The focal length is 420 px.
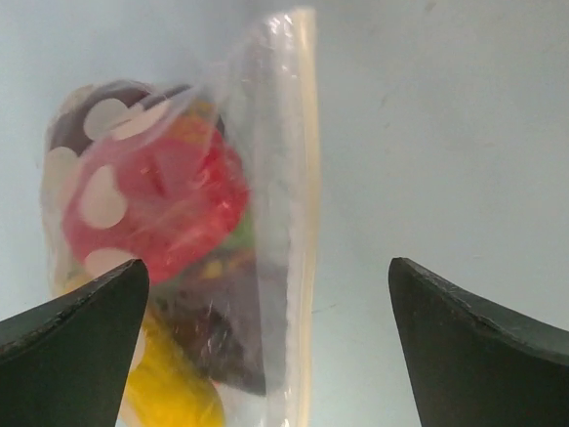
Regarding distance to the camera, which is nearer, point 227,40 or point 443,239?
point 443,239

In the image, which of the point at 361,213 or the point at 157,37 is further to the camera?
the point at 157,37

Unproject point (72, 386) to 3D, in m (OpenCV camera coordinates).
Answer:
(-0.048, 0.039, 0.092)

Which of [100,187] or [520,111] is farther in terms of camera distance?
[520,111]

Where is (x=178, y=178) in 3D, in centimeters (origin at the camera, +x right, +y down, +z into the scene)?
(-5.4, -1.8, 21.2)

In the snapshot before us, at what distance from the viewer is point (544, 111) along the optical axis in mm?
231

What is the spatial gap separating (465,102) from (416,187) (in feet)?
0.183

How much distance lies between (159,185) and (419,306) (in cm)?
14.3

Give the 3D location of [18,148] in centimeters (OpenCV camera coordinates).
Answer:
(-26.3, -6.5, 40.4)

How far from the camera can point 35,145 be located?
0.393 m

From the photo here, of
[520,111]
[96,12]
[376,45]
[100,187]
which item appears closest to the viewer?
[100,187]

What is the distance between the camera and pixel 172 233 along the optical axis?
0.211m

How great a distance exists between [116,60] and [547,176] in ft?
1.062

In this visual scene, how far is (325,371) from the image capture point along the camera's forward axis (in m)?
0.296

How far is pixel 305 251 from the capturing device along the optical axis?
293 mm

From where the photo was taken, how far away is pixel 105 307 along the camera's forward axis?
0.111m

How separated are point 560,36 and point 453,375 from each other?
21.2 centimetres

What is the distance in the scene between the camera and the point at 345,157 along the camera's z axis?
277 mm

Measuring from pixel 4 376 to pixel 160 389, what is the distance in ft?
0.531

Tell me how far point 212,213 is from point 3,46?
34.4cm

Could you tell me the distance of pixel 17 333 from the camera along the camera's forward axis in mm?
80

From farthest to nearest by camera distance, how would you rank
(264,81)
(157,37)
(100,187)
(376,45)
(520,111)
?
(157,37), (264,81), (376,45), (520,111), (100,187)

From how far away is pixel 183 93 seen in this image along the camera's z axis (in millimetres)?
322
